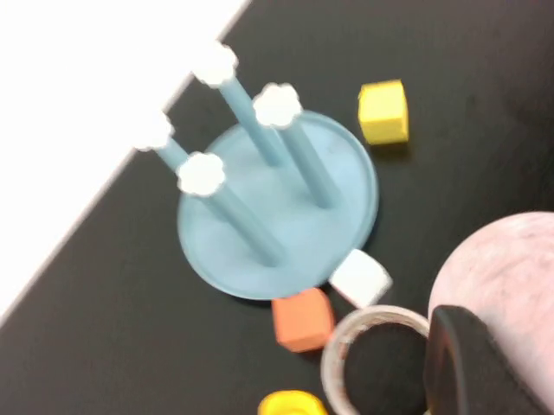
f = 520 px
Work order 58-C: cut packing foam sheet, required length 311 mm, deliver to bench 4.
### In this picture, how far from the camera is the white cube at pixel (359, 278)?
~39.6 centimeters

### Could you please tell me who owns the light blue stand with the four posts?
Sorry, the photo can't show that.

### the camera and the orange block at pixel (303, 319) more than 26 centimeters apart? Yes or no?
yes

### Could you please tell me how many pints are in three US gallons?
There are 24 US pints in three US gallons.

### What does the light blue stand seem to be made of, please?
It looks like plastic.

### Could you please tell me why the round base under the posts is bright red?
The round base is actually light blue, not bright red.

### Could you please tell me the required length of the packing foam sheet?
311 mm

